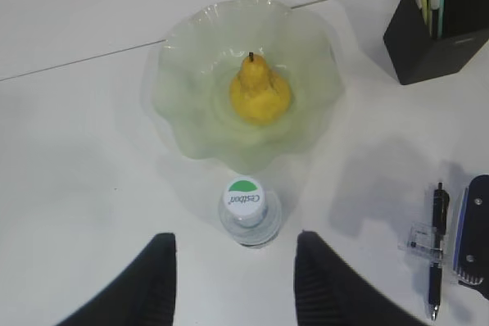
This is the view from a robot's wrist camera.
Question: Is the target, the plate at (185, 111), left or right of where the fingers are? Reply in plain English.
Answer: Easy: left.

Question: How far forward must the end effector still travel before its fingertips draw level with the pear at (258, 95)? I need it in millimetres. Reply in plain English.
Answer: That'd be 341 mm.

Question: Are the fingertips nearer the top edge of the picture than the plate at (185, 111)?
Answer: No.

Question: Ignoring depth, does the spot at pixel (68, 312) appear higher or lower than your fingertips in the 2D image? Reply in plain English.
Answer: The spot at pixel (68, 312) is lower in the 2D image.

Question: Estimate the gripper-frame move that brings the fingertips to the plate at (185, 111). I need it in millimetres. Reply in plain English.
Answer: Shift 56 mm left, 54 mm down and 376 mm forward.

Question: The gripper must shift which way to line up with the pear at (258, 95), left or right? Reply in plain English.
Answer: I'm going with right.

